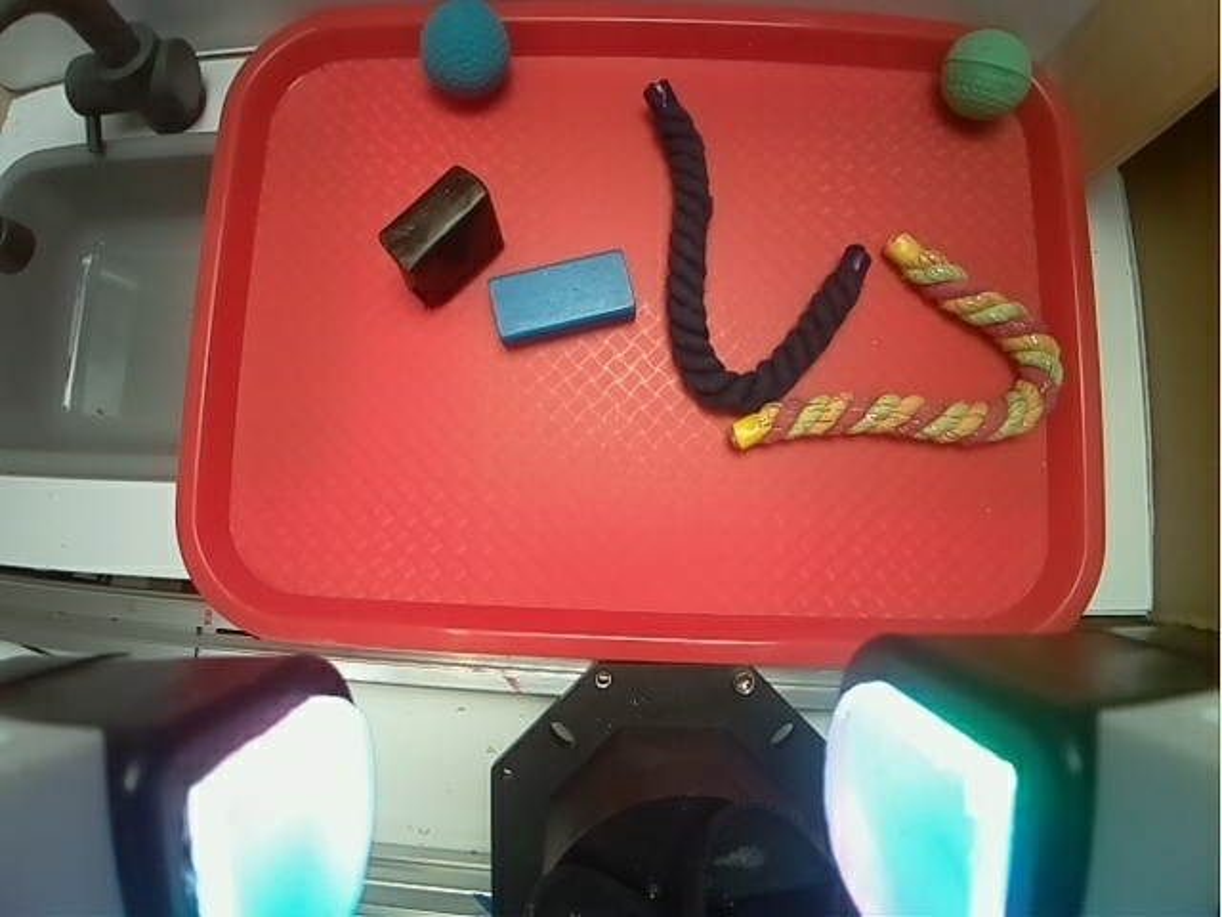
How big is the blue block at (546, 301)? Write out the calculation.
Real size ≈ 6.3 cm
Edge pixels: (495, 313), (631, 283)
Apparent size = √((631 - 495)² + (313 - 283)²) = 139 px
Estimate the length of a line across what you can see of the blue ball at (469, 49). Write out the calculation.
Real size ≈ 4.2 cm
Edge pixels: (421, 49), (510, 49)
Apparent size = 510 - 421 = 89 px
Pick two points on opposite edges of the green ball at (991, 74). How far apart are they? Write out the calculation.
Real size ≈ 4.1 cm
Edge pixels: (942, 74), (1032, 74)
Apparent size = 1032 - 942 = 90 px
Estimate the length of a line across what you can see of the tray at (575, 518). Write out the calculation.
Real size ≈ 41.6 cm
Edge pixels: (197, 314), (1096, 351)
Apparent size = √((1096 - 197)² + (351 - 314)²) = 900 px
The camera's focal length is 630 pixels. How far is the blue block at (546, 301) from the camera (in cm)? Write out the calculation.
Distance = focal length · real size / apparent size = 630 · 6.3 / 139 = 28.6 cm
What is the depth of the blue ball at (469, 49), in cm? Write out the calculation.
Distance = focal length · real size / apparent size = 630 · 4.2 / 89 = 29.7 cm
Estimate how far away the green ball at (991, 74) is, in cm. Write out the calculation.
Distance = focal length · real size / apparent size = 630 · 4.1 / 90 = 28.7 cm
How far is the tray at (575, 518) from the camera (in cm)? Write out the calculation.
Distance = focal length · real size / apparent size = 630 · 41.6 / 900 = 29.1 cm
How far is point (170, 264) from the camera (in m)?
0.322
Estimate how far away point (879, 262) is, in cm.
28.8
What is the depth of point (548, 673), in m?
0.286
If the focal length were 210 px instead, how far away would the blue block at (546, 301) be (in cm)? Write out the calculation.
Distance = focal length · real size / apparent size = 210 · 6.3 / 139 = 9.5 cm
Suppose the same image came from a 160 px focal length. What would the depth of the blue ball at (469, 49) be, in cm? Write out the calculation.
Distance = focal length · real size / apparent size = 160 · 4.2 / 89 = 7.6 cm
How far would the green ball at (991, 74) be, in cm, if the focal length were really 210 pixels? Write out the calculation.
Distance = focal length · real size / apparent size = 210 · 4.1 / 90 = 9.6 cm
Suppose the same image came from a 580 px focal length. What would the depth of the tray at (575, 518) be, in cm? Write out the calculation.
Distance = focal length · real size / apparent size = 580 · 41.6 / 900 = 26.8 cm
